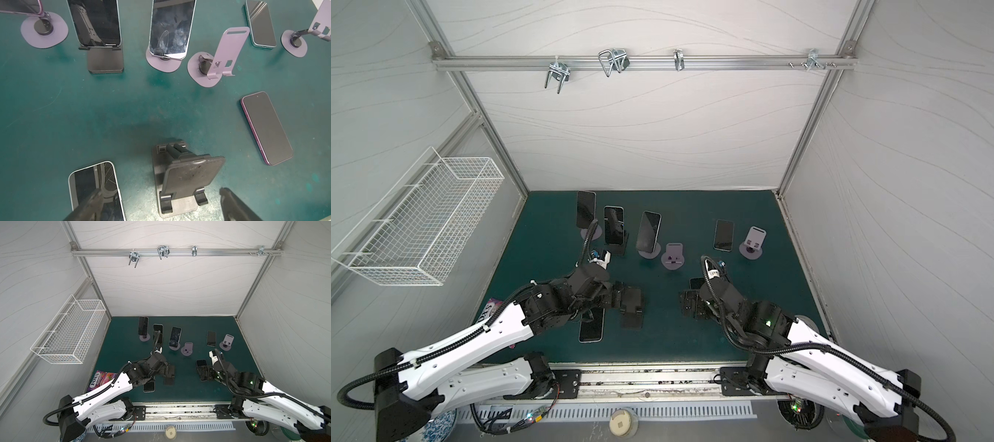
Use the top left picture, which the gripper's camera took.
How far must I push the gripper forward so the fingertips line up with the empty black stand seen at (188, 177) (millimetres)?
That'd be 55 mm.
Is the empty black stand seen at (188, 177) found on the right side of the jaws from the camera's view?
yes
